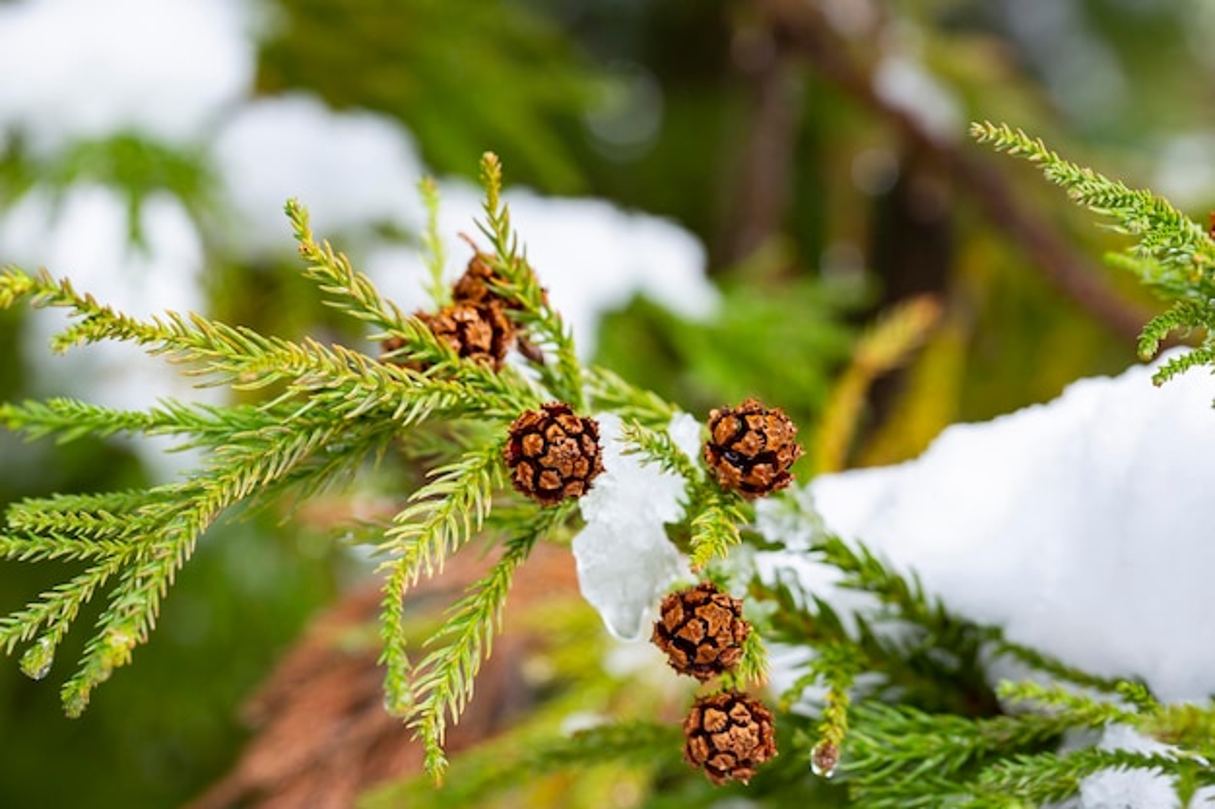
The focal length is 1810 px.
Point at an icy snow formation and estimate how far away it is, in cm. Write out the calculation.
Pixel: (631, 532)
Edges: (618, 637), (678, 416)
Apparent size = √((678 - 618)² + (637 - 416)²) = 229 px
True size ≈ 4.5 cm
Distance = focal length · true size / apparent size = 1810 · 4.5 / 229 = 35.6 cm
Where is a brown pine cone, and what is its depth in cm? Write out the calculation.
Pixel: (752, 449)
Edges: (715, 410), (785, 485)
Apparent size = √((785 - 715)² + (485 - 410)²) = 103 px
True size ≈ 1.9 cm
Distance = focal length · true size / apparent size = 1810 · 1.9 / 103 = 33.4 cm
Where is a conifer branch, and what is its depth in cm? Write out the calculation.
Pixel: (429, 550)
Edges: (387, 701), (474, 449)
Apparent size = √((474 - 387)² + (701 - 449)²) = 267 px
True size ≈ 4.7 cm
Distance = focal length · true size / apparent size = 1810 · 4.7 / 267 = 31.9 cm
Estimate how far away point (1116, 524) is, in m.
0.360
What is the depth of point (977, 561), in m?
0.375
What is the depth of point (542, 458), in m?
0.318
